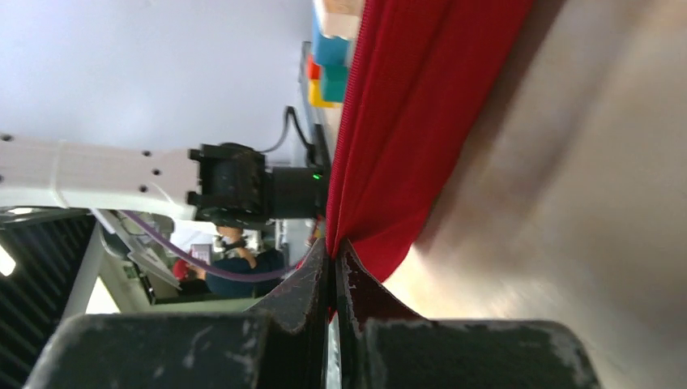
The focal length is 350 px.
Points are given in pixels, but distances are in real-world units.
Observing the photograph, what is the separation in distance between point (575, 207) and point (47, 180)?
0.38 m

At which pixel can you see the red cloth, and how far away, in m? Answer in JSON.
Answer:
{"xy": [405, 121], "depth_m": 0.129}

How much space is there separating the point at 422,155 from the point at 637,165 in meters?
0.07

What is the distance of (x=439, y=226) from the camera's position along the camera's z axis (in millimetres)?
177

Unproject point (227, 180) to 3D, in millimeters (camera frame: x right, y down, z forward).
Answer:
(-120, -17, 361)

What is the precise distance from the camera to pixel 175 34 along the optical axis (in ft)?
1.79

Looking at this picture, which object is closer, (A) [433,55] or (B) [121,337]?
(B) [121,337]

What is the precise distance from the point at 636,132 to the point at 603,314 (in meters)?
0.05

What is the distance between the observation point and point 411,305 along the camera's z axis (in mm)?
211

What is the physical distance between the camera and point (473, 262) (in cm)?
15.0

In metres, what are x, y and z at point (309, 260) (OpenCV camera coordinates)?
(-0.011, 0.021, 0.114)

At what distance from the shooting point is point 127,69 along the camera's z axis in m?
0.57

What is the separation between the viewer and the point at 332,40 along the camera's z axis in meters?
0.32

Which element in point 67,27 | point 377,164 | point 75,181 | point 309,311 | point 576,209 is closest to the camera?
point 309,311

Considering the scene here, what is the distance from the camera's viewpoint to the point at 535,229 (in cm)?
11.6

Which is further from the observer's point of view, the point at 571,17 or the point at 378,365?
the point at 571,17

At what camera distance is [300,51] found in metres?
0.61

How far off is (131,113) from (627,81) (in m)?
0.72
